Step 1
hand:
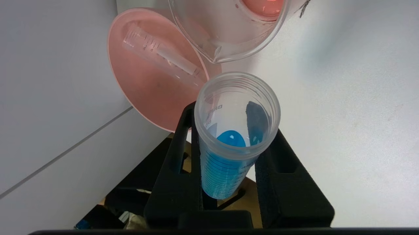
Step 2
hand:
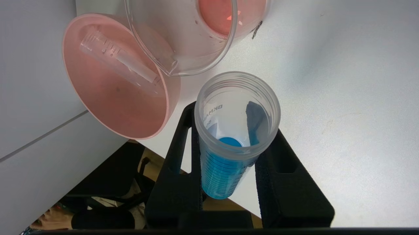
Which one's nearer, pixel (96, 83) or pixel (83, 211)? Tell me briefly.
Should be pixel (96, 83).

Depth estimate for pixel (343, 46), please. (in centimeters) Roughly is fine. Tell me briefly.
Pixel (343, 46) sits about 20 centimetres away.

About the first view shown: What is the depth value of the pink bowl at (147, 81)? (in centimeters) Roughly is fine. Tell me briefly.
Around 30 centimetres.

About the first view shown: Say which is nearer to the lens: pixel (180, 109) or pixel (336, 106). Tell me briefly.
Pixel (336, 106) is closer to the camera.

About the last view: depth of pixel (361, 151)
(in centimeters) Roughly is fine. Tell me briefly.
Around 24 centimetres.

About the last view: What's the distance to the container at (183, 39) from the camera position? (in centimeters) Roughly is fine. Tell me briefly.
Roughly 26 centimetres from the viewpoint.

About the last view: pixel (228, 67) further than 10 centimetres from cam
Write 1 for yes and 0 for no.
1

